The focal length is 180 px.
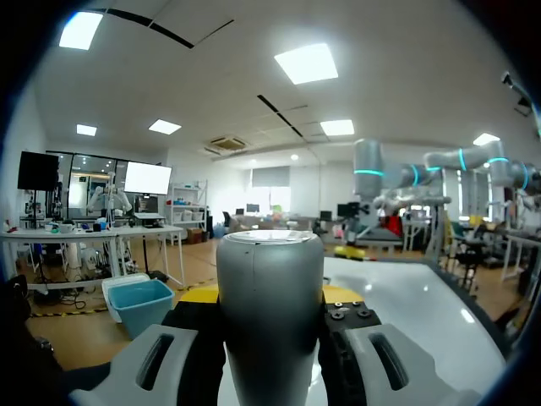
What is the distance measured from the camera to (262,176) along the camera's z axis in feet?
18.317

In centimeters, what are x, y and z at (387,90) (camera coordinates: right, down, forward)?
(157.1, -165.3, 171.4)

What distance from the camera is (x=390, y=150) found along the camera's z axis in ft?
11.570

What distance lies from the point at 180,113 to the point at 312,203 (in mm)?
3958

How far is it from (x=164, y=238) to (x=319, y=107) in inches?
119.60

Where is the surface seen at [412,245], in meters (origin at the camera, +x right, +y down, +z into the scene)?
(3.561, 0.936, 3.548)

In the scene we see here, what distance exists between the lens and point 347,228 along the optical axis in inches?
21.83

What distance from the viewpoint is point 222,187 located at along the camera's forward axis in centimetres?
546.3

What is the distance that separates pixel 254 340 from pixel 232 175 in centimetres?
594.9

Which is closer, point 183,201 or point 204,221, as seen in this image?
point 183,201

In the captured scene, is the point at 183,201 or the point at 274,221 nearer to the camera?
the point at 274,221

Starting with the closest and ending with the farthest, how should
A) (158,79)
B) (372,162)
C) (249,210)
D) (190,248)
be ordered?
(372,162)
(158,79)
(190,248)
(249,210)

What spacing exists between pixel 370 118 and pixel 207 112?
291.8cm

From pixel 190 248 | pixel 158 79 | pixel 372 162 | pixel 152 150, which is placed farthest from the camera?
pixel 152 150

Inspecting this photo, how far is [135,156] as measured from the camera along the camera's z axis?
3976 millimetres

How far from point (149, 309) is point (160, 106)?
116.07 inches

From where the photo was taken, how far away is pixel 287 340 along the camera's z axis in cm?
6.6

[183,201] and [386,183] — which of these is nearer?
[386,183]

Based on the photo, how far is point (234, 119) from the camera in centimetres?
301.0

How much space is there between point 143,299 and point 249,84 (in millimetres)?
2739

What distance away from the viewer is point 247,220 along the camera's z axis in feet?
16.349

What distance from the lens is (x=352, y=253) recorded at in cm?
55.6

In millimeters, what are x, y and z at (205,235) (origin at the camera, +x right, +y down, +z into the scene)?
(-1854, 702, 4537)
